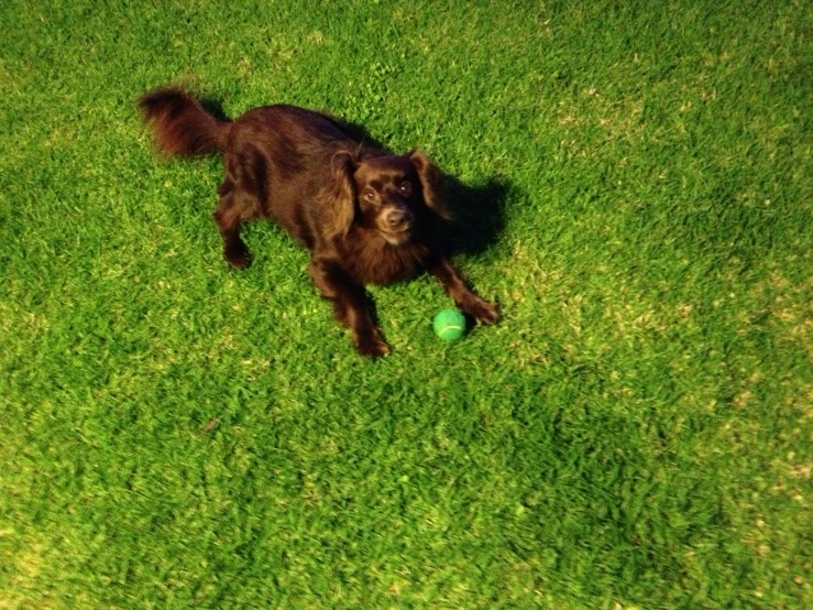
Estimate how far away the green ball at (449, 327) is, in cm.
287.3
